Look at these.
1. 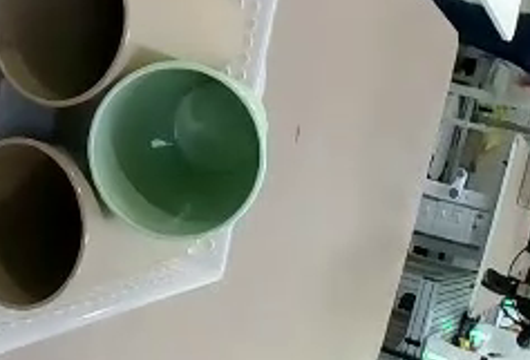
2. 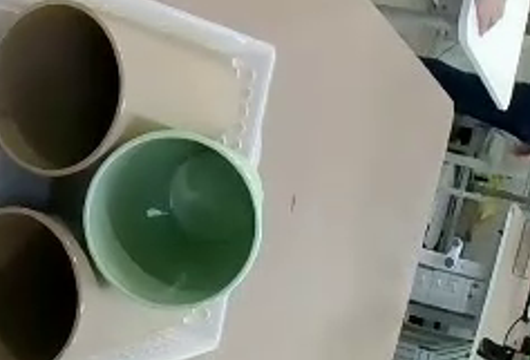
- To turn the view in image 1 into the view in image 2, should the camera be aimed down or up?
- Up.
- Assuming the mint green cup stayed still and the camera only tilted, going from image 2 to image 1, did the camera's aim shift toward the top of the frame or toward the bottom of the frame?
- Toward the bottom of the frame.
